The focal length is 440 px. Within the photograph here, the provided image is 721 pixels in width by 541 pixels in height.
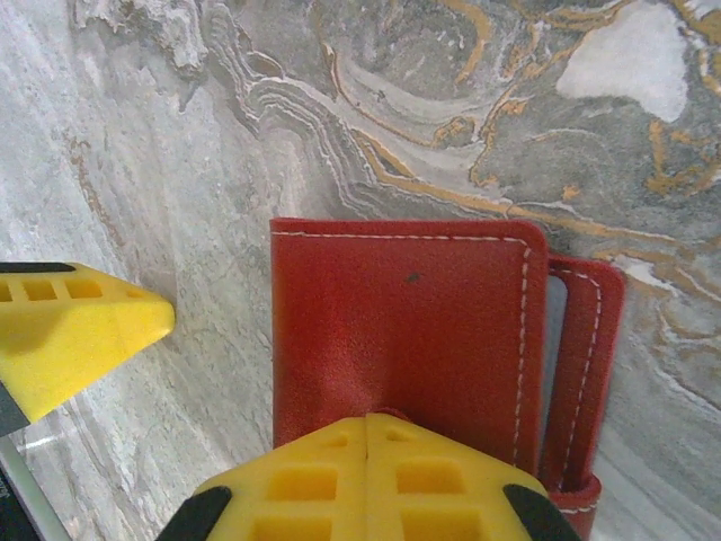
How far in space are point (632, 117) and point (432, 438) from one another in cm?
6.8

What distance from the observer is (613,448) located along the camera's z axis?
0.277 feet

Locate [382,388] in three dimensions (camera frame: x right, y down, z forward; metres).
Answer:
(0.004, 0.026, 0.096)

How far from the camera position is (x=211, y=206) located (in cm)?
14.8

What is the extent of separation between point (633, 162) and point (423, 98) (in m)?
0.046

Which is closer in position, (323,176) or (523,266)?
(523,266)

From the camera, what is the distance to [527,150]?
89mm

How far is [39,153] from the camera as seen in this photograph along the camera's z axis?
0.225 meters

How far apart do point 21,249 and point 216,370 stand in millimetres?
181

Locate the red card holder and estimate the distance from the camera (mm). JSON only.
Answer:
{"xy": [394, 327], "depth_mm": 92}

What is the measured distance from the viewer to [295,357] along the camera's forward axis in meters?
0.109

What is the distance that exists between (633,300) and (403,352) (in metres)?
0.044

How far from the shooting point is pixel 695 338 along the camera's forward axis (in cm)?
7.6

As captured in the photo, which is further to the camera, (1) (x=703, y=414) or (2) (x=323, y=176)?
(2) (x=323, y=176)

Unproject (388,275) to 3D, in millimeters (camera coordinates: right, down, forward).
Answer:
(5, 1, 92)

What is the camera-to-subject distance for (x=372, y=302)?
95mm

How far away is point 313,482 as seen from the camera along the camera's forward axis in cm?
7.3

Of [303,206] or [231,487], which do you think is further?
[303,206]
